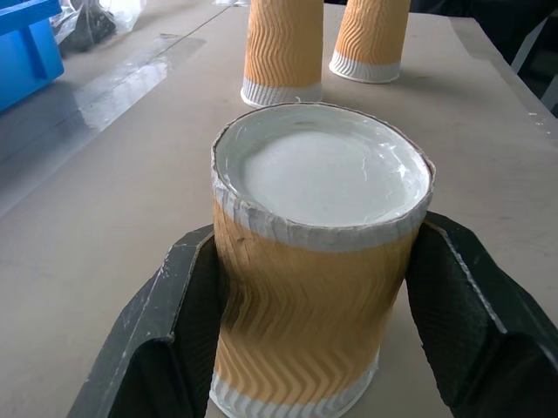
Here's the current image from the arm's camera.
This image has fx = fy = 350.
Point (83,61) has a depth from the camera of 0.350 meters.
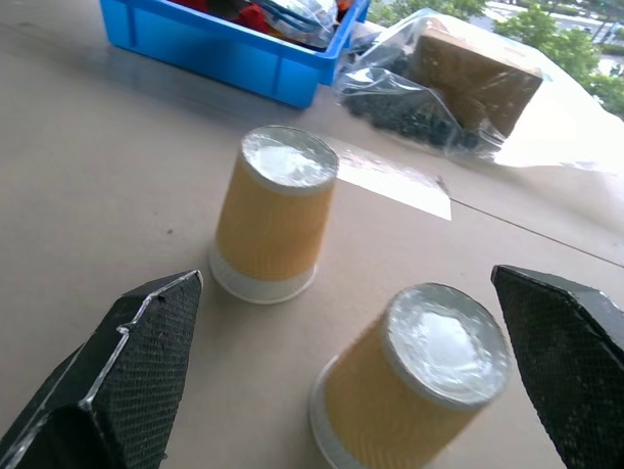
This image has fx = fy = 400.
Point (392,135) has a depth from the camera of 0.415 meters.
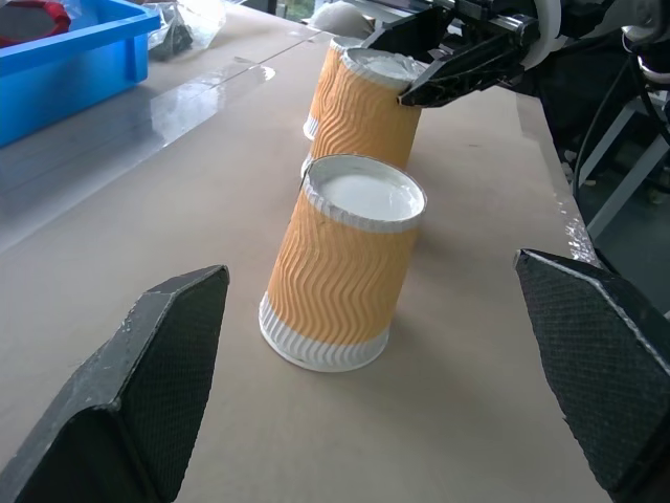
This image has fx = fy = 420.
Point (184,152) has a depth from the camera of 0.327 meters.
